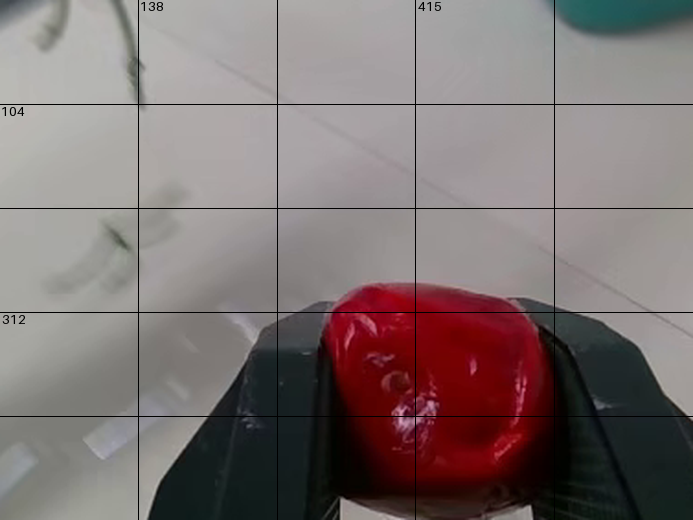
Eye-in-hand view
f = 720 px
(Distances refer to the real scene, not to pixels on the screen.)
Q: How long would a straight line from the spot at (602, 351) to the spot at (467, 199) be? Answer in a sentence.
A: The vector from the spot at (602, 351) to the spot at (467, 199) has a length of 32.0 centimeters.
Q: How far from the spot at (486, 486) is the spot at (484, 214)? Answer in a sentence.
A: Measured point to point, the spot at (484, 214) and the spot at (486, 486) are 31.6 centimeters apart.
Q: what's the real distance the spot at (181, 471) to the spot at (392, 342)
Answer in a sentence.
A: Between the spot at (181, 471) and the spot at (392, 342), the distance is 2.5 centimeters.
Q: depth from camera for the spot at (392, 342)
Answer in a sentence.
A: The spot at (392, 342) appears at a camera distance of 7.5 centimeters.
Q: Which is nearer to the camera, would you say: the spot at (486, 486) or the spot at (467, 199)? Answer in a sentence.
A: In the depth comparison of the spot at (486, 486) and the spot at (467, 199), the closer one is the spot at (486, 486).
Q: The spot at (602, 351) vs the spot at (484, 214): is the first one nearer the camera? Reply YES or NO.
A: YES.
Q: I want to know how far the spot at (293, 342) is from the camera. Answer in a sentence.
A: From the viewpoint of this photo, the spot at (293, 342) is 7.6 centimeters away.
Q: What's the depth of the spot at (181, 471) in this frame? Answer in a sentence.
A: Judging by eye, the spot at (181, 471) is 6.4 centimeters from the camera.
